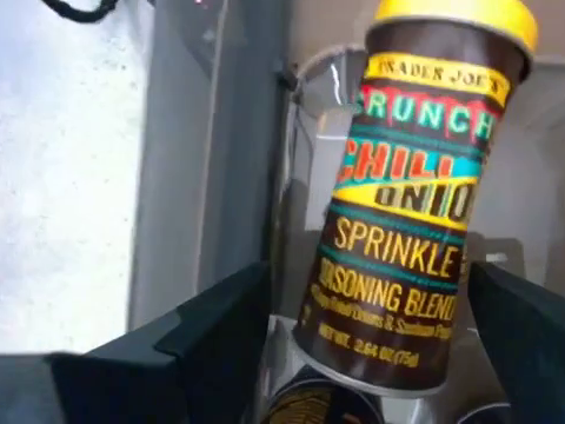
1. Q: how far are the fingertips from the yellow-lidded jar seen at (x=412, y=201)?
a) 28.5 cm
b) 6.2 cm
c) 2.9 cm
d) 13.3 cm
c) 2.9 cm
